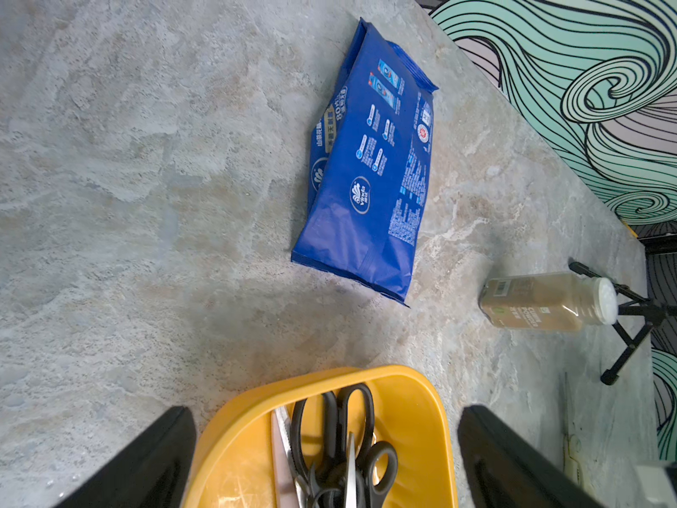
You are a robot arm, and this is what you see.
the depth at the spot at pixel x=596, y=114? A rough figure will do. 48 cm.
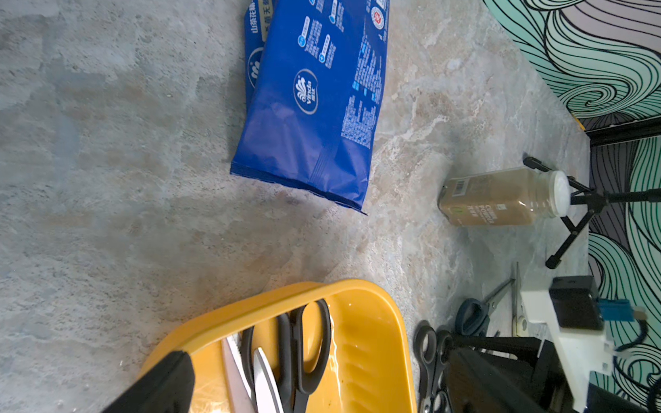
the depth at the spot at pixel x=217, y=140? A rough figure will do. 18 cm.
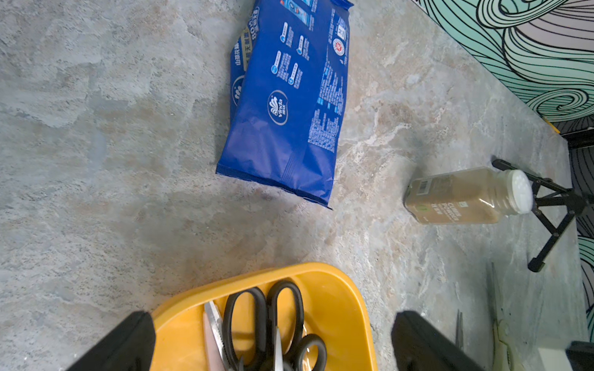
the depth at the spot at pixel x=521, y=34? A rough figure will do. 49 cm.
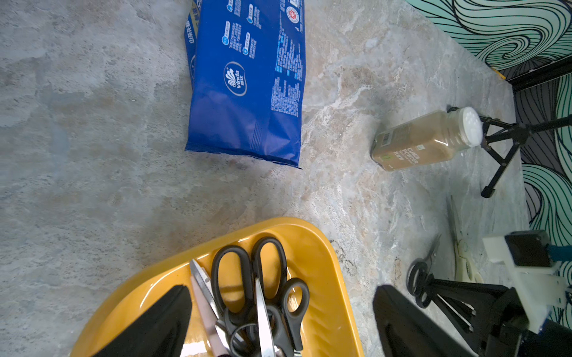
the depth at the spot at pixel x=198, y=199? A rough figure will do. 18 cm.
